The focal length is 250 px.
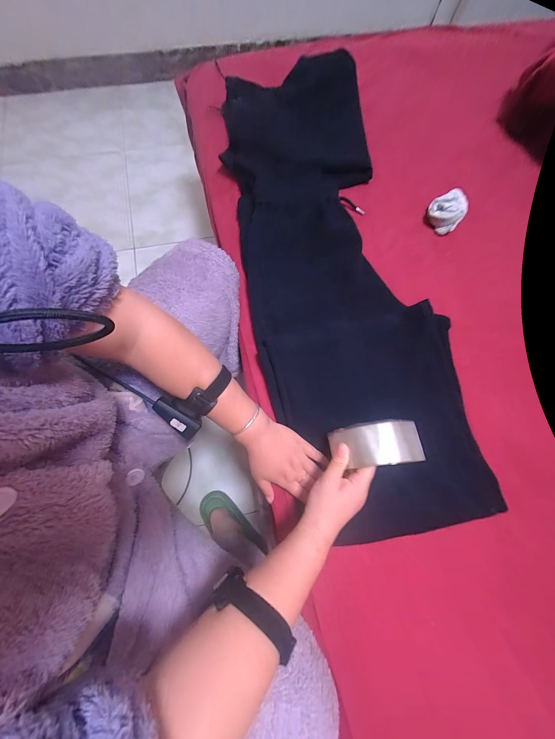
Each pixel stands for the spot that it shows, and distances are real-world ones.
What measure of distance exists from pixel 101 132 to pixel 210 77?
0.919 meters

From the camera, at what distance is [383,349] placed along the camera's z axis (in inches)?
16.84

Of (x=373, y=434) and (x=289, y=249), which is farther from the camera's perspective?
(x=289, y=249)

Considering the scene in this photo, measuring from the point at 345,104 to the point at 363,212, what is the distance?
0.192 meters

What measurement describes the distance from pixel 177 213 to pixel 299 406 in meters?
0.981

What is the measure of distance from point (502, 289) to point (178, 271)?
61.5cm

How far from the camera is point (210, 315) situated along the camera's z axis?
43.9 cm

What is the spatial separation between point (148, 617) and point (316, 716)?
231 mm

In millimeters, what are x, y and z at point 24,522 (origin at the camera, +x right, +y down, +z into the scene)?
(-161, 97, 159)

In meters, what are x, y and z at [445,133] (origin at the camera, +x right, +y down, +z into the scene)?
(0.404, -0.568, 0.604)

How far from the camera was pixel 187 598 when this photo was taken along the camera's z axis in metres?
0.336

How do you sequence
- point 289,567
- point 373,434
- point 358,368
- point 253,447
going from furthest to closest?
point 358,368
point 253,447
point 373,434
point 289,567

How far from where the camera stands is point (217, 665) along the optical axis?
8.68 inches

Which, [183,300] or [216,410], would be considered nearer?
[216,410]

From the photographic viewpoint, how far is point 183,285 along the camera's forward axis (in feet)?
1.325

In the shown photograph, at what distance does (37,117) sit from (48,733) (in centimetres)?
175.3

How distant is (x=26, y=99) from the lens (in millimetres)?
1034

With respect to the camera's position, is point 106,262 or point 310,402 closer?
point 106,262

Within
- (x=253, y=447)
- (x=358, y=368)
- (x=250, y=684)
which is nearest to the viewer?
(x=250, y=684)

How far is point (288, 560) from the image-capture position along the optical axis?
28.6 centimetres

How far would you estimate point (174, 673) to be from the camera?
0.719ft

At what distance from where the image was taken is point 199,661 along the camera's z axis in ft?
0.736

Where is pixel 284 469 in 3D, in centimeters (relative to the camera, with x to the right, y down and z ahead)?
(1.1, 15.8, 39.4)
